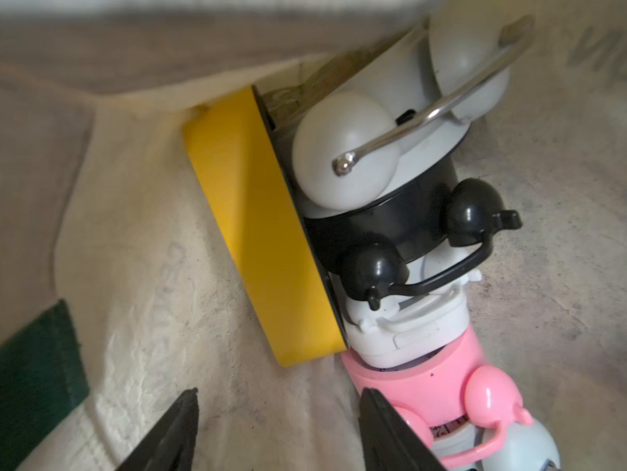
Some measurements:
- the yellow slab at (227,141) depth from viewpoint: 13.0 centimeters
- the yellow slab at (227,141) L-R distance from jaws: 2.8 centimeters left
- EE-frame vertical error the yellow slab at (227,141): 7.3 centimeters up
